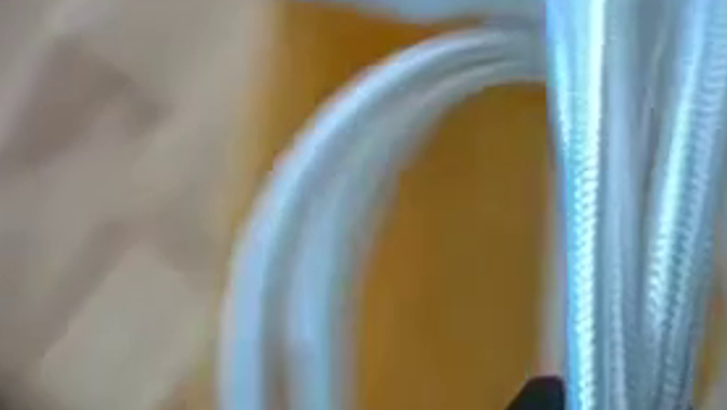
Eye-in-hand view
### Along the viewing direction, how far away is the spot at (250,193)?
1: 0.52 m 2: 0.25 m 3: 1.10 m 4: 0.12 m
2

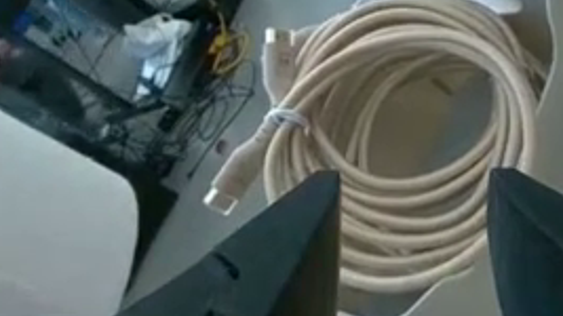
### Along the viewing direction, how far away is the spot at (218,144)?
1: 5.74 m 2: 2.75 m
2

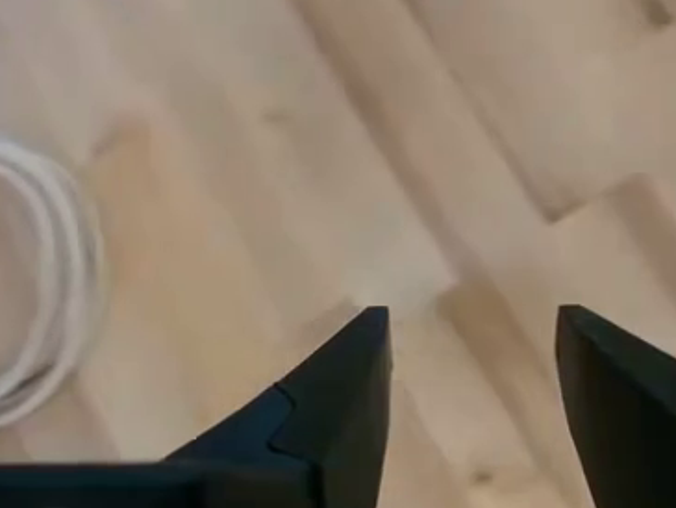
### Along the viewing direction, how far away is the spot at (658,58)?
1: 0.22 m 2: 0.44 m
1

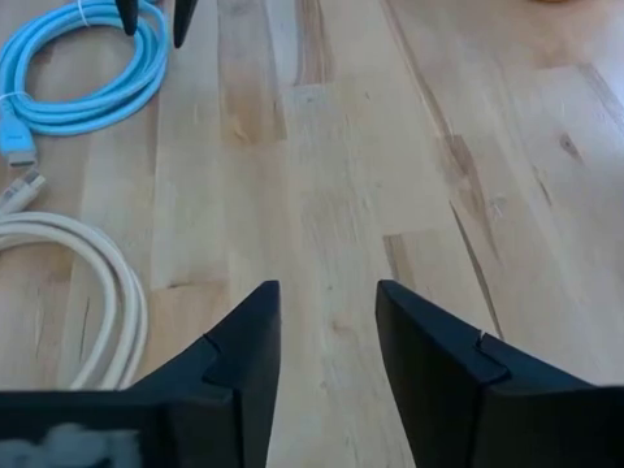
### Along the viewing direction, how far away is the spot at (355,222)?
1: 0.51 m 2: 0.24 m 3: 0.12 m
2

